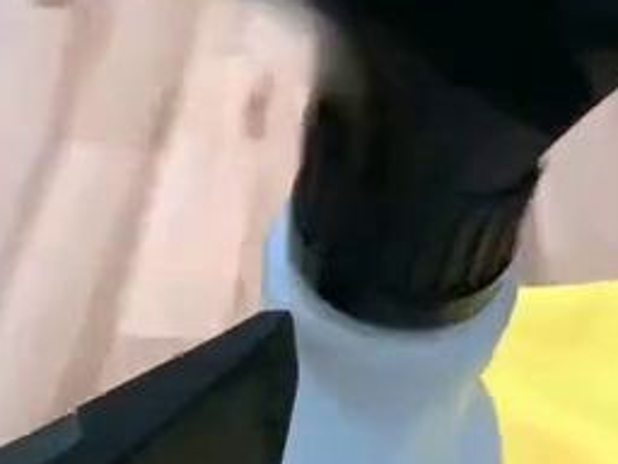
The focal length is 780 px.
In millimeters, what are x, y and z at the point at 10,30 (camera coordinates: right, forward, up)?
(-152, 454, 107)

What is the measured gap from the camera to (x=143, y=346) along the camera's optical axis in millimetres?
331

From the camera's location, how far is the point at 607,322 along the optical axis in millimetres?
330

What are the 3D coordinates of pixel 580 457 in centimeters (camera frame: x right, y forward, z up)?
(10.5, 29.3, -8.9)

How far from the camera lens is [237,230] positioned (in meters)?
0.369

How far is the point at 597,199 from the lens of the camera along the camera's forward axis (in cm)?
38.3

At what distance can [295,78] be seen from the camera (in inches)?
17.19

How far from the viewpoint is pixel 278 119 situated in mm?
415

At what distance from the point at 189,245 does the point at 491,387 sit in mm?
146

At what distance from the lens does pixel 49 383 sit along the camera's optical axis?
0.322 metres

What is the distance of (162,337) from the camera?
334mm

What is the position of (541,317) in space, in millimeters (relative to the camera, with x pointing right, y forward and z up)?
(102, 332, -38)

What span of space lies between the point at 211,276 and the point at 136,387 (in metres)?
0.271

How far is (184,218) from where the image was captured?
0.373m

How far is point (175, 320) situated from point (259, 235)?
54 millimetres
